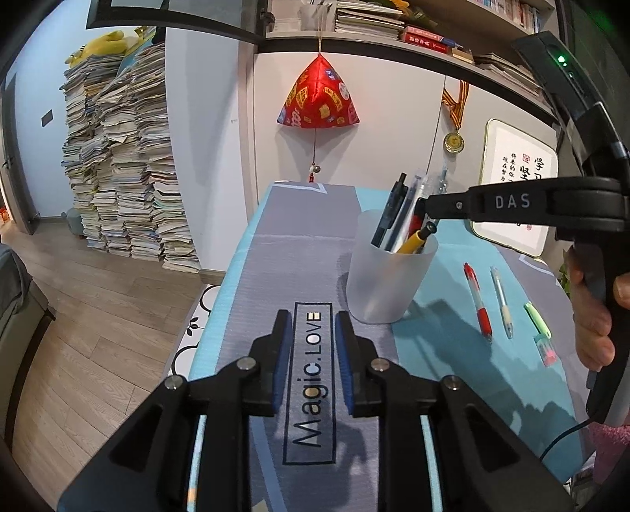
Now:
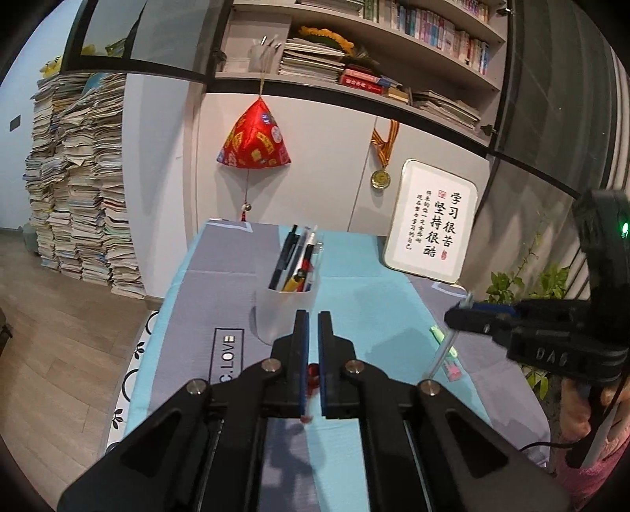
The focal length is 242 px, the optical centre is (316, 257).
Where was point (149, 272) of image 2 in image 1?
[205, 244]
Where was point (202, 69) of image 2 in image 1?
[250, 30]
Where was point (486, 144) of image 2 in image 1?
[552, 112]
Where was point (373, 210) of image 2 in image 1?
[447, 176]
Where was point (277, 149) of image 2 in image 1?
[346, 107]
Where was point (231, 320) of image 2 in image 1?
[314, 293]
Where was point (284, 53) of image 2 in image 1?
[338, 12]
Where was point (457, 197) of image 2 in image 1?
[540, 163]
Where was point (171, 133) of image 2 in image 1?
[224, 95]
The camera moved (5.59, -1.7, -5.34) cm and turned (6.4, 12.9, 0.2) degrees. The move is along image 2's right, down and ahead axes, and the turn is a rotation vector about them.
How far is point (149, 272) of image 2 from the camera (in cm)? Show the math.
Same point in image 1: (205, 244)
Lens distortion: too large to triangulate
Depth by eye ≈ 76.1 cm
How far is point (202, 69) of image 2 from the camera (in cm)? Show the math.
Same point in image 1: (250, 30)
Lens distortion: too large to triangulate
Depth by eye ≈ 46.7 cm
